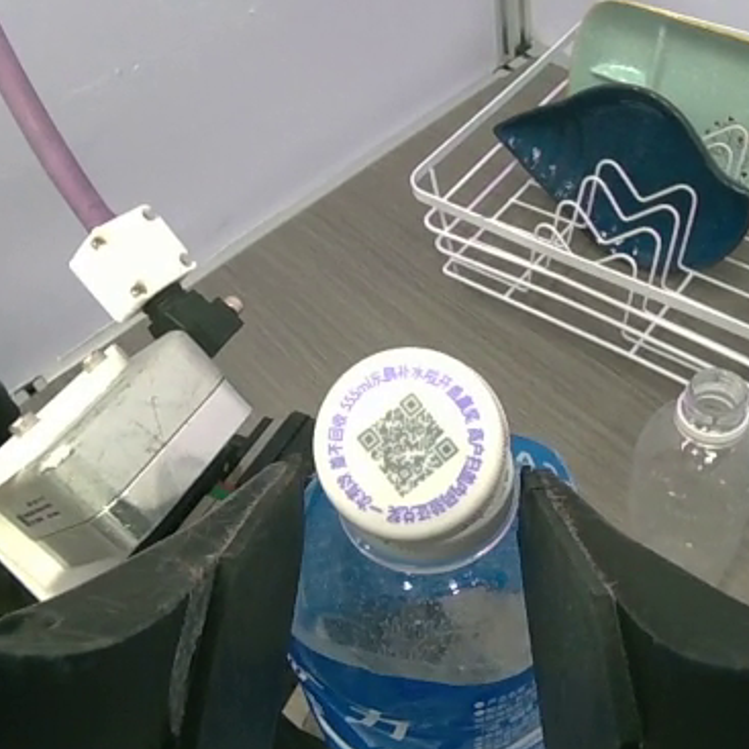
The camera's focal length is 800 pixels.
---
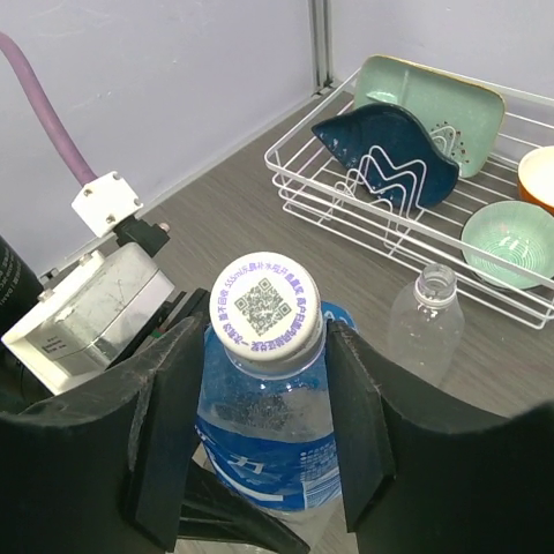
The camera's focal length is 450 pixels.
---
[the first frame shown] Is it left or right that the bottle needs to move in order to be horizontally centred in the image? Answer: left
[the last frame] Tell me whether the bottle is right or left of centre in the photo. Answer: right
